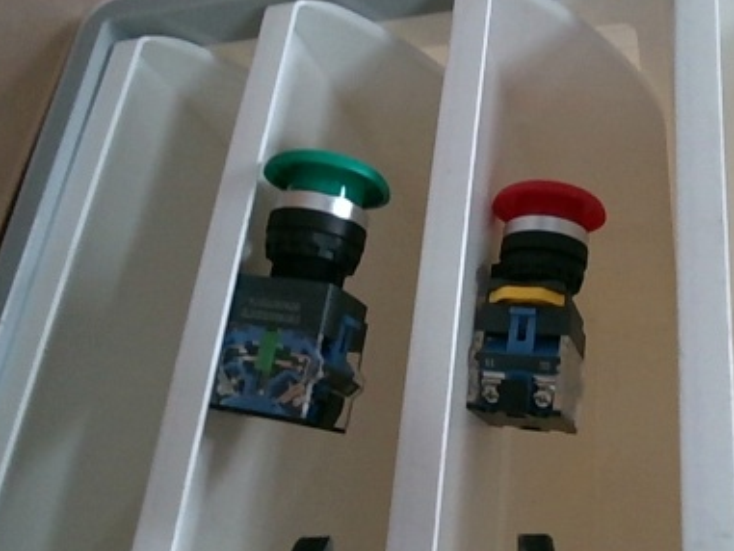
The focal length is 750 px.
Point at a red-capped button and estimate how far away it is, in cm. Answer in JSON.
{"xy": [526, 199], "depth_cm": 21.3}
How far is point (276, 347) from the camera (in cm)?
20.2
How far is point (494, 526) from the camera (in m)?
0.20
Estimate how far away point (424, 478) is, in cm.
17.5
